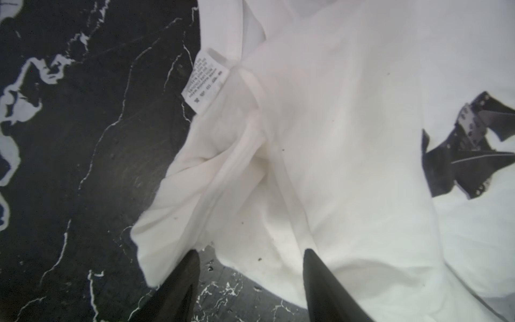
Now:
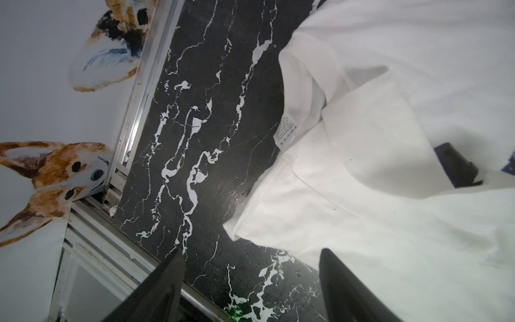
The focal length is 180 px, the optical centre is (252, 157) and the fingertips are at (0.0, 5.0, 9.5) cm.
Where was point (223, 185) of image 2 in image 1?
[76, 127]
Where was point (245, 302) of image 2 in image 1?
out of view
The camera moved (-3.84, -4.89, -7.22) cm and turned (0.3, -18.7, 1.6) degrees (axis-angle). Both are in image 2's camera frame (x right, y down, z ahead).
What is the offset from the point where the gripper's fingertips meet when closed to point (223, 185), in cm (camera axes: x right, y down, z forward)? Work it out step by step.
In image 1: (76, 127)
Lens distortion: small
Corrected for the turn = (76, 127) rotated by (-0.3, 18.7, -1.6) degrees = (165, 137)
Parallax in x = 165 - 223 = -58 px
Pixels from centre = 165 - 252 = -87 px
Depth = (focal length × move right - pixels from centre × move ahead) / parallax = (180 × (-3.84) - (-87) × (-7.22)) / (-58) = (-691.2 - 628.14) / (-58) = -1319.34 / (-58) = 22.7 cm
Right of the camera ≈ -3.6 cm
Down from the camera ≈ 3.3 cm
Offset = (right, down, depth) - fingertips = (-3.6, 3.3, 22.7) - (0.0, 5.0, 9.5) = (-3.6, -1.7, 13.2) cm
Between the fingers? no
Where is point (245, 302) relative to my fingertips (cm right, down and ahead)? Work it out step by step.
In image 1: out of view, so can't triangulate
Depth by eye ≈ 24.0 cm
Right of the camera ≈ -0.9 cm
Down from the camera ≈ 18.2 cm
Offset = (right, down, depth) - fingertips = (-0.9, 18.2, 24.0) - (0.0, 5.0, 9.5) = (-0.9, 13.2, 14.5) cm
Between the fingers? no
